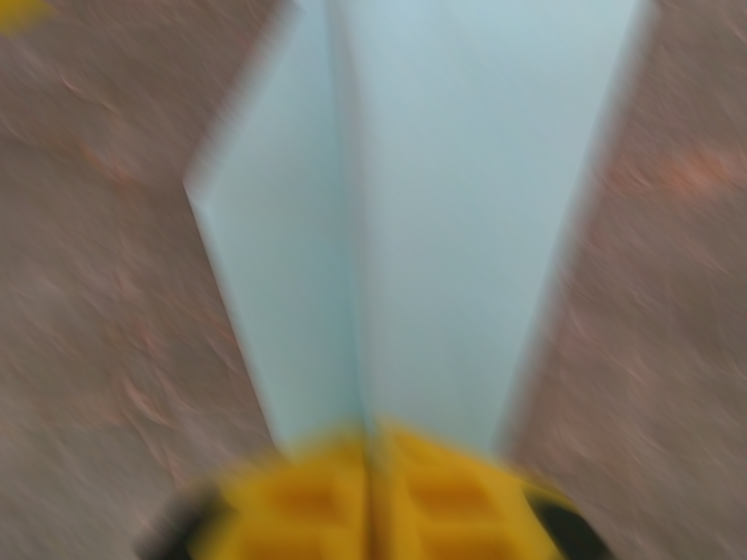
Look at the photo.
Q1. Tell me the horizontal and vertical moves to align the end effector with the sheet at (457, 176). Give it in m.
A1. right by 0.020m; up by 0.045m

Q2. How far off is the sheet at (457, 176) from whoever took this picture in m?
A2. 0.115m

